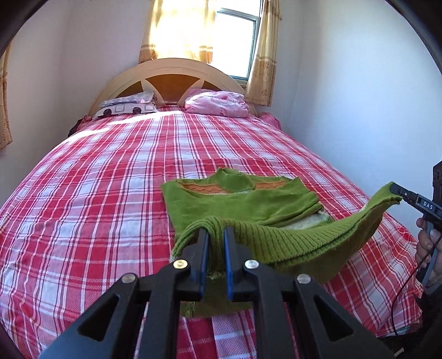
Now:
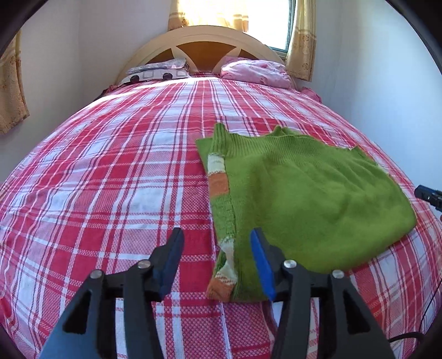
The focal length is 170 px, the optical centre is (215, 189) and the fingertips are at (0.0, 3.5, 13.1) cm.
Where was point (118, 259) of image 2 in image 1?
[117, 263]
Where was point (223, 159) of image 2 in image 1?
[176, 201]
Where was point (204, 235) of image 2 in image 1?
[165, 248]
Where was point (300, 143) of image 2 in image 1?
[236, 181]
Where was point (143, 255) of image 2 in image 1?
[132, 260]
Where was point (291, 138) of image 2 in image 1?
[229, 178]
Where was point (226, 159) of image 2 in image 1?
[177, 201]
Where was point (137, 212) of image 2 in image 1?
[125, 236]
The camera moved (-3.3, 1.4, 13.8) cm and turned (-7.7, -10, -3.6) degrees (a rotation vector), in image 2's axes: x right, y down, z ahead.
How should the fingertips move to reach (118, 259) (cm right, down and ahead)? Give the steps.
Same point in image 1: (117, 263)
Lens distortion: too large to triangulate
Estimated depth ≈ 14.2 cm
Right of the camera ≈ -10.0 cm
Down from the camera ≈ 7.2 cm
From the fingertips = (right, down, depth) - fingertips = (-10.0, 7.2, 14.2) - (0.0, 3.5, 13.1) = (-10.0, 3.7, 1.1) cm
If I closed now, would that point be between the fingertips? no
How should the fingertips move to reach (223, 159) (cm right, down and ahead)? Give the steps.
Same point in image 1: (176, 201)
Lens distortion: small
Without the rotation = (176, 201) rotated by (7.7, 10, 3.6) degrees = (206, 177)
Shift in y = 177 - 159 = 18 px
Pixels from centre = 177 - 189 = -12 px
Depth = (focal length * move down - pixels from centre * move ahead) / shift = (170 * 1.4 - (-12) * 13.8) / 18 = (238 - (-165.6)) / 18 = 403.6 / 18 = 22.4 cm
Right of the camera = (x - centre x) * depth / focal length = (223 - 215) * 22.4 / 170 = 1.1 cm
Down from the camera = (y - centre y) * depth / focal length = (159 - 189) * 22.4 / 170 = -4.0 cm
From the fingertips = (right, down, depth) - fingertips = (1.1, -4.0, 22.4) - (0.0, 3.5, 13.1) = (1.1, -7.5, 9.3) cm
If I closed now, would that point be between the fingertips? no
